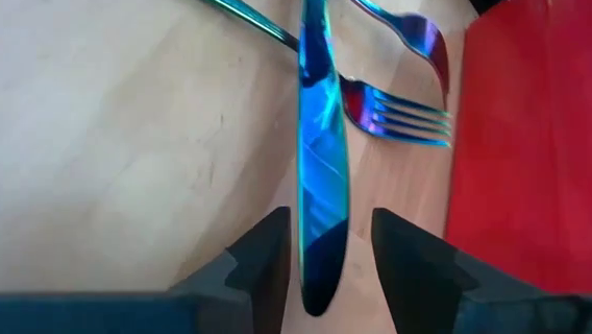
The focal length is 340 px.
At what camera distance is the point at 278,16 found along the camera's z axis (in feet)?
0.369

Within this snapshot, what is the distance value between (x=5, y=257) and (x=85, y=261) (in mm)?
14

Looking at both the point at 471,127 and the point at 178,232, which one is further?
the point at 471,127

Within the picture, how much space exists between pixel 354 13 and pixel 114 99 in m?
0.100

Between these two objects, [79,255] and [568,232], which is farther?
[568,232]

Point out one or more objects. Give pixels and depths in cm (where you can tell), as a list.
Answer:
- fork (393, 111): 13.7 cm
- knife (319, 157)

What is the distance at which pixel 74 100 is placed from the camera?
79 millimetres

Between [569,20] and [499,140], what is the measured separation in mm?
71

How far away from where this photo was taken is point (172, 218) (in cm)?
8.1

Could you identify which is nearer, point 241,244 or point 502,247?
point 241,244

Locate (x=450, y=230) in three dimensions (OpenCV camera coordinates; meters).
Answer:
(0.078, 0.032, 0.170)

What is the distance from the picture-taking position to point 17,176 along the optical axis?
7.1 centimetres

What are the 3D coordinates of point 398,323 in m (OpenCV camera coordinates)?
(0.026, 0.040, 0.085)

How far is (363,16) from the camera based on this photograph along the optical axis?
0.469 ft

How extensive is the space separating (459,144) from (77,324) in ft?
0.643

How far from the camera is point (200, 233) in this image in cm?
8.4

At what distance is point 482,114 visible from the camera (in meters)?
0.187

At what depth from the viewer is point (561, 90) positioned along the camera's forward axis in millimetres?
156
